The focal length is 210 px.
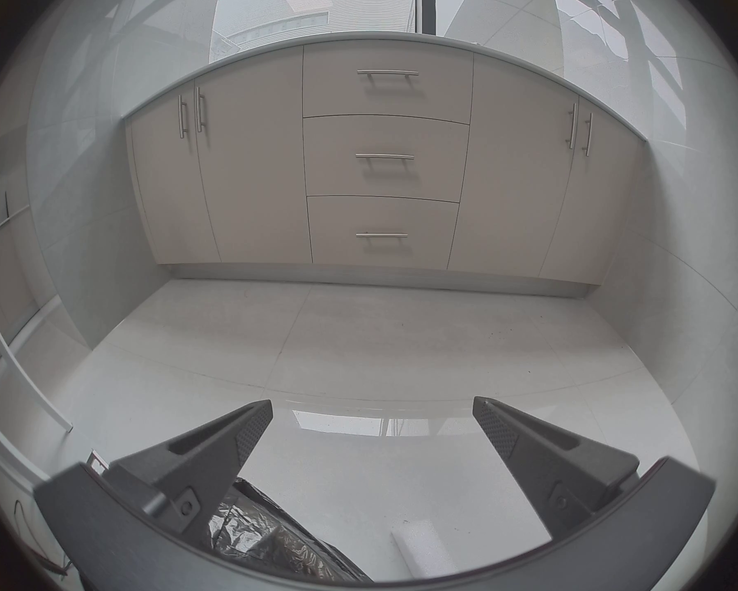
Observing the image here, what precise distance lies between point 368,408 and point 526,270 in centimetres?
70.5

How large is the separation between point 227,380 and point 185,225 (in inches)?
24.36

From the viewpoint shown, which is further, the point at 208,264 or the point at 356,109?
the point at 208,264

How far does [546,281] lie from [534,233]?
0.914ft

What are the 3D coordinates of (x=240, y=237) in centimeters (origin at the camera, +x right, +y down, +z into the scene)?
(-44.3, -20.0, 65.2)

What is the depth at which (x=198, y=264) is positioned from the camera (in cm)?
74.5

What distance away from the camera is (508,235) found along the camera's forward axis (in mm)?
598

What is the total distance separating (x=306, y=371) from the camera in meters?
0.474

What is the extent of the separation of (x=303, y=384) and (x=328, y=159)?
1.881ft

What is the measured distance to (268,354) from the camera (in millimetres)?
508

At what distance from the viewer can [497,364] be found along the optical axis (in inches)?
19.33

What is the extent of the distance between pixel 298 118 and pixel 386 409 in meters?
0.740

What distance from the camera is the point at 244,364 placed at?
0.473 metres

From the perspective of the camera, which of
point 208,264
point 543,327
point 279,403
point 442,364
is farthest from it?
point 208,264

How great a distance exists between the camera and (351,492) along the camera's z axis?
26.7 centimetres

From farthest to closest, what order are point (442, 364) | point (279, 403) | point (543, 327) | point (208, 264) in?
point (208, 264) > point (543, 327) > point (442, 364) > point (279, 403)

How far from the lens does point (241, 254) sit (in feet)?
2.259

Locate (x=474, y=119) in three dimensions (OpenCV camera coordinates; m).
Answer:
(0.279, -0.465, 0.429)

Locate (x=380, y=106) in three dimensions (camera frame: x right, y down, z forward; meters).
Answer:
(0.029, -0.483, 0.433)

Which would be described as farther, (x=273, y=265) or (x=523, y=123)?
(x=273, y=265)

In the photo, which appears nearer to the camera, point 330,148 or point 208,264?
point 330,148

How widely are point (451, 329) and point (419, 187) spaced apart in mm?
419

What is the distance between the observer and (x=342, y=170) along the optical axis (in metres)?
0.532
